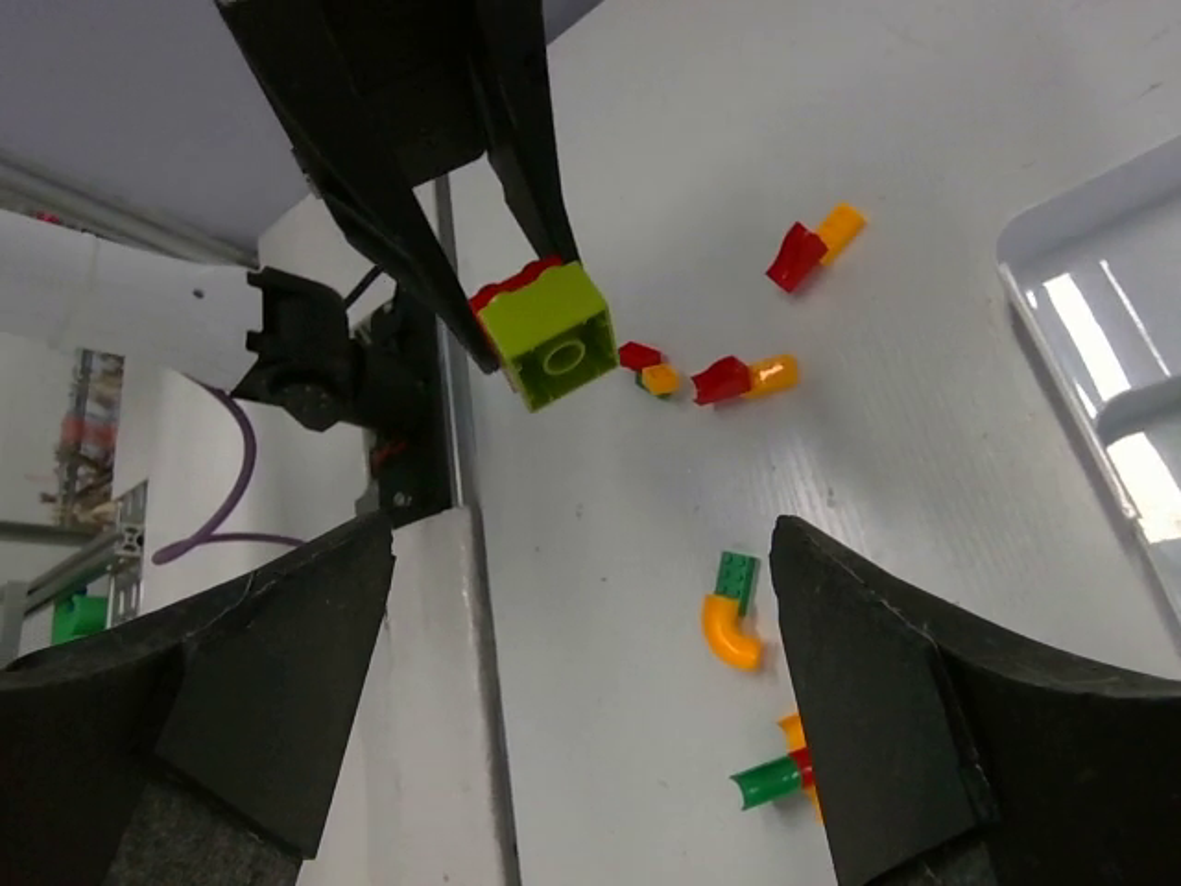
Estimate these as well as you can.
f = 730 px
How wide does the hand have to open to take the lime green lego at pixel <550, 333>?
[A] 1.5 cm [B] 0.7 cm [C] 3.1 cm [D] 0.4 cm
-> [C]
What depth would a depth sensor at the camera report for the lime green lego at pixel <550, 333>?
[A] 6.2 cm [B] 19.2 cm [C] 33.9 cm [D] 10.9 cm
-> [B]
